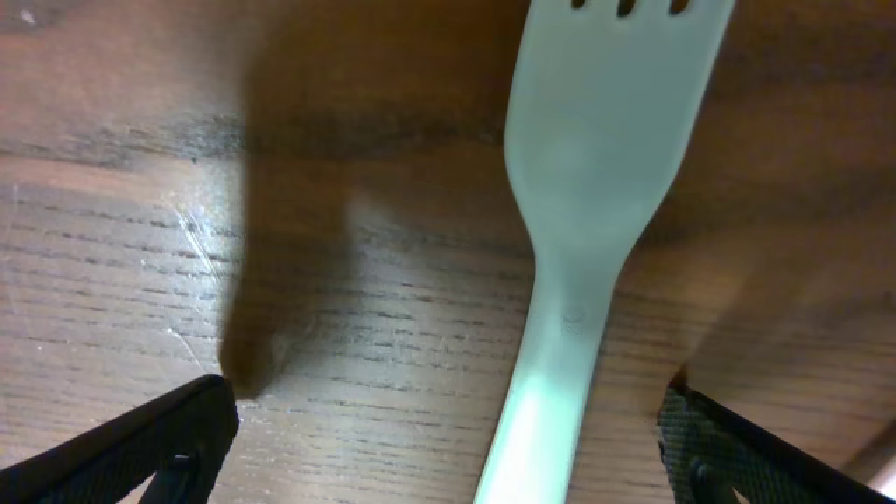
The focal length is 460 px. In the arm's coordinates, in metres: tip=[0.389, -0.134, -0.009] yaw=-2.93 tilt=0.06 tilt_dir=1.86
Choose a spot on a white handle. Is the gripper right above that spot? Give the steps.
White handle: pixel (527, 471)
Spot straight below the gripper: (443, 403)
Error right in the picture ≈ 0.019 m
Error up in the picture ≈ -0.016 m
Picture right, in the arm's axes = (cos(yaw), sin(yaw)) = (cos(-2.93), sin(-2.93)) = (-0.978, -0.210)
Picture up, in the arm's axes = (-sin(yaw), cos(yaw)) = (0.210, -0.978)
Move = error right × picture right + error up × picture up = 0.019 × (-0.978, -0.210) + (-0.016) × (0.210, -0.978) = (-0.022, 0.012) m
Goal = tip + move = (0.389, -0.134) + (-0.022, 0.012) = (0.367, -0.122) m
Length of the move = √((-0.022)² + 0.012²) = 0.025 m
Lined up (within 0.02 m)? 0.025 ≥ 0.02, so no
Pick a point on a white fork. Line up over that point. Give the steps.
White fork: pixel (611, 76)
Spot straight below the gripper: (443, 403)
Error right in the picture ≈ 0.024 m
Error up in the picture ≈ 0.067 m
Picture right, in the arm's axes = (cos(yaw), sin(yaw)) = (cos(-2.93), sin(-2.93)) = (-0.978, -0.210)
Picture up, in the arm's axes = (-sin(yaw), cos(yaw)) = (0.210, -0.978)
Move = error right × picture right + error up × picture up = 0.024 × (-0.978, -0.210) + 0.067 × (0.210, -0.978) = (-0.009, -0.071) m
Goal = tip + move = (0.389, -0.134) + (-0.009, -0.071) = (0.380, -0.205) m
Length of the move = √((-0.009)² + (-0.071)²) = 0.072 m
Lined up to begin with (within 0.02 m)? 0.072 ≥ 0.02, so no
